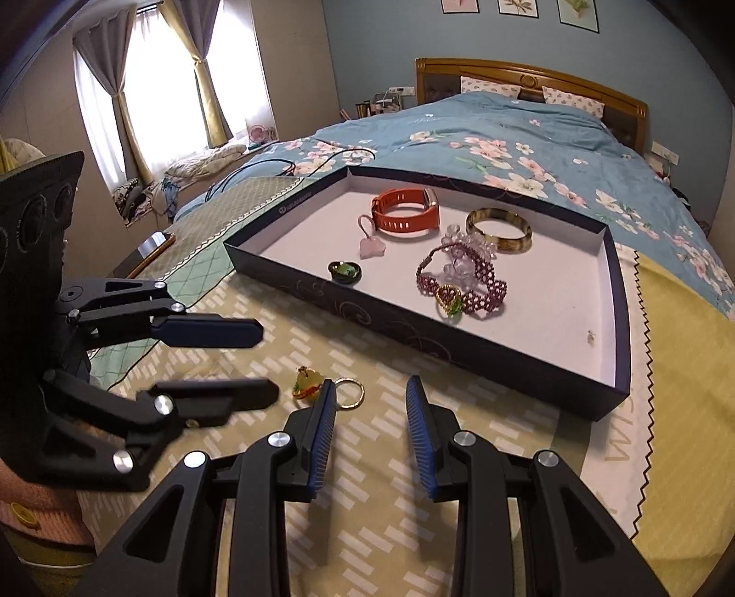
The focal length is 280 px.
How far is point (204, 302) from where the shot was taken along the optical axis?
21.3 centimetres

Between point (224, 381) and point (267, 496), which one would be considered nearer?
point (267, 496)

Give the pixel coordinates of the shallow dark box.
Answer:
(618,294)

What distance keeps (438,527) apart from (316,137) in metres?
1.247

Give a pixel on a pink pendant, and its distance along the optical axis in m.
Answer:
(371, 246), 0.222 m

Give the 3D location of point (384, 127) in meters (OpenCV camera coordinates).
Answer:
(0.063, -0.801, 0.991)

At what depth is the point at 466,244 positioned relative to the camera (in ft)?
0.594

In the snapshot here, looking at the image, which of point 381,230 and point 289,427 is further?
point 381,230

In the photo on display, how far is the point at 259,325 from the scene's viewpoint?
0.461 feet

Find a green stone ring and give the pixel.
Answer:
(345,271)

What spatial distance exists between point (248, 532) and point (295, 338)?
13.9 cm

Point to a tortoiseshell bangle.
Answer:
(500, 228)

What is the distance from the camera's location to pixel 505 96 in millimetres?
1271

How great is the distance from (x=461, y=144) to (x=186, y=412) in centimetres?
72.7

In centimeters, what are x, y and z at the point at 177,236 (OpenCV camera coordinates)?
(-27.5, -11.7, 32.5)

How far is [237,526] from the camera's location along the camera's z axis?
0.044 m

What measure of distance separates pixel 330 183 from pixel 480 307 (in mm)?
229

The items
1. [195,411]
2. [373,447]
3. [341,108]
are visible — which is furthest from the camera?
[341,108]

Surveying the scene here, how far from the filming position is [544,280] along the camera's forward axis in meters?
0.184

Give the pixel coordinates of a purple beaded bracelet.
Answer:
(464, 280)

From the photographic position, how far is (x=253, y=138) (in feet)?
6.599

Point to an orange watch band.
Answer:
(407,214)

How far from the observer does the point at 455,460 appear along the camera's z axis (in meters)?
0.074
